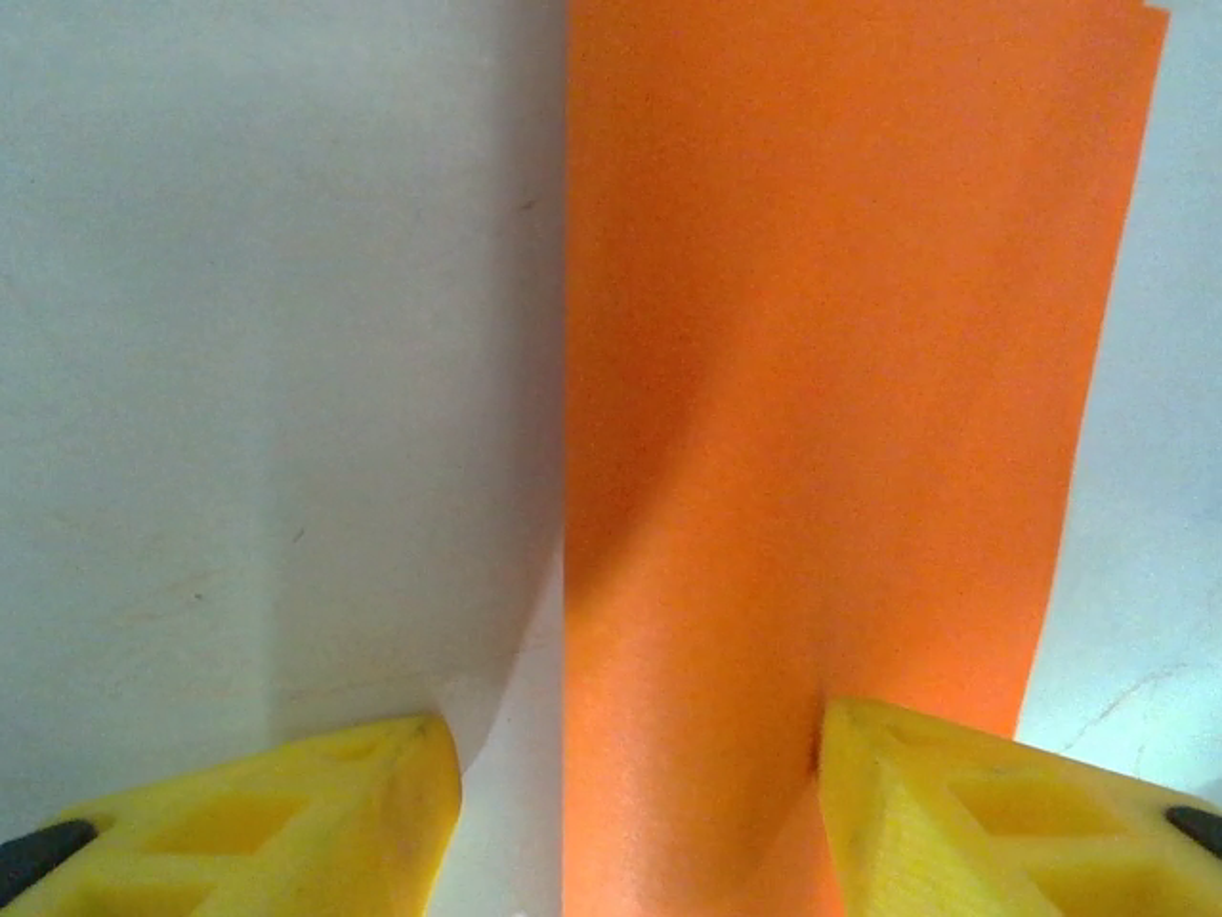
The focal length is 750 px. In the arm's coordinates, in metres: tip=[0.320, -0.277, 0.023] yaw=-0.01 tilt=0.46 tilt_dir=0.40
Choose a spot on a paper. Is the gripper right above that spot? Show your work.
Paper: at (821, 383)
Spot straight below the gripper: (623, 735)
Error right in the picture ≈ 0.026 m
Error up in the picture ≈ 0.042 m
Picture right, in the arm's axes = (cos(yaw), sin(yaw)) = (cos(-0.01), sin(-0.01)) = (1.000, -0.010)
Picture up, in the arm's axes = (-sin(yaw), cos(yaw)) = (0.010, 1.000)
Move = error right × picture right + error up × picture up = 0.026 × (1.000, -0.010) + 0.042 × (0.010, 1.000) = (0.026, 0.042) m
Goal = tip + move = (0.320, -0.277) + (0.026, 0.042) = (0.346, -0.235) m
Length of the move = √(0.026² + 0.042²) = 0.049 m
Lined up (within 0.02 m)? 0.049 ≥ 0.02, so no
